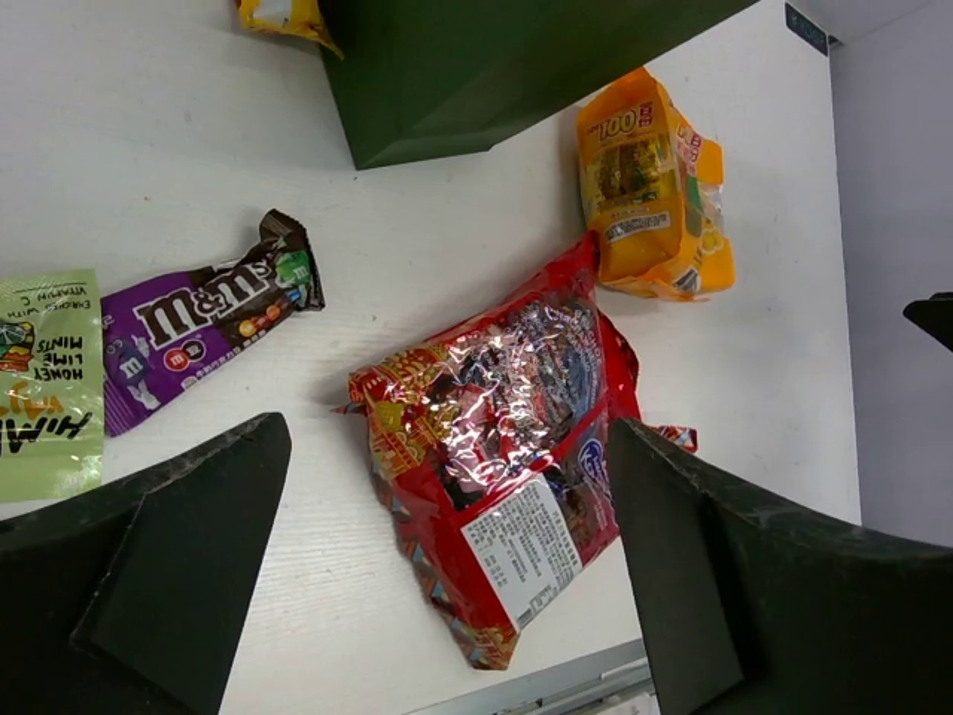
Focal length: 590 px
<question>Ignoring left-right and up-down, how far ahead of the fingers along the approach axis is the yellow packet @ (652, 175)? A rough figure will do.</question>
<answer>29 centimeters.</answer>
<question>Ignoring left-right and up-down, how far ahead of the fingers along the approach axis is the red bag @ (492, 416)? A rough figure will do.</question>
<answer>11 centimeters.</answer>
<question>Looking at the image, is the yellow packet @ (652, 175) situated on the gripper's left or right?</question>
<answer>Right.</answer>
<question>lateral offset of the red bag from the end effector's fingertips. A rough figure will do.</question>
<answer>2 centimeters to the right.</answer>
